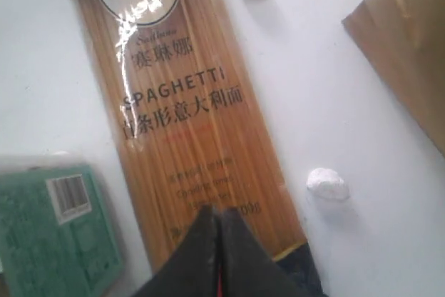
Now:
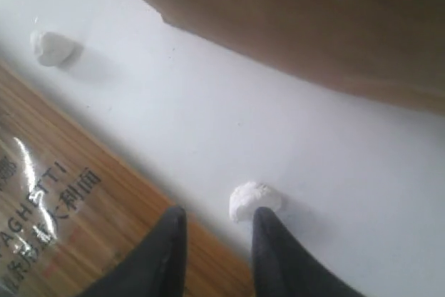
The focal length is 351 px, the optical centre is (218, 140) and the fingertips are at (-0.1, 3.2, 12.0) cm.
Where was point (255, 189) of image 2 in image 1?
[333, 177]
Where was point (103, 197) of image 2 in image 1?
[238, 114]
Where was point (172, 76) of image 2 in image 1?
[321, 62]
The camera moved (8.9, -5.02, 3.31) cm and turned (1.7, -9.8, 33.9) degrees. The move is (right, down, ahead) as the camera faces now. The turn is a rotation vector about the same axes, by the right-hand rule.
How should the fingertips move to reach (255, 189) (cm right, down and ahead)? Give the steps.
Same point in image 1: (333, 177)
Lens distortion: small
Corrected for the turn = (333, 177) rotated by (-1.7, 9.8, -33.9) degrees = (405, 96)
Parallax in x = 405 - 255 = 150 px
Pixels from centre = 405 - 218 = 187 px
Depth = (focal length · move right - pixels from centre · move ahead) / parallax = (351 · 8.9 - 187 · 3.31) / 150 = (3123.9 - 618.97) / 150 = 2504.93 / 150 = 16.7 cm
Right of the camera = (x - centre x) · depth / focal length = (255 - 218) · 16.7 / 351 = 1.8 cm
Down from the camera = (y - centre y) · depth / focal length = (189 - 140) · 16.7 / 351 = 2.3 cm
From the fingertips = (right, down, depth) - fingertips = (1.8, 2.3, 16.7) - (-0.1, 3.2, 12.0) = (1.9, -0.9, 4.7) cm
Between the fingers? no
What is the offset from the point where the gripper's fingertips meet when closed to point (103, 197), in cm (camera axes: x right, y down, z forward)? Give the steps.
Same point in image 1: (238, 114)
Lens distortion: small
Corrected for the turn = (238, 114) rotated by (-1.7, 9.8, -33.9) degrees = (280, 99)
Parallax in x = 280 - 103 = 177 px
Pixels from centre = 280 - 218 = 62 px
Depth = (focal length · move right - pixels from centre · move ahead) / parallax = (351 · 8.9 - 62 · 3.31) / 177 = (3123.9 - 205.22) / 177 = 2918.68 / 177 = 16.5 cm
Right of the camera = (x - centre x) · depth / focal length = (103 - 218) · 16.5 / 351 = -5.4 cm
Down from the camera = (y - centre y) · depth / focal length = (197 - 140) · 16.5 / 351 = 2.7 cm
From the fingertips = (right, down, depth) - fingertips = (-5.4, 2.7, 16.5) - (-0.1, 3.2, 12.0) = (-5.3, -0.5, 4.5) cm
Between the fingers? no
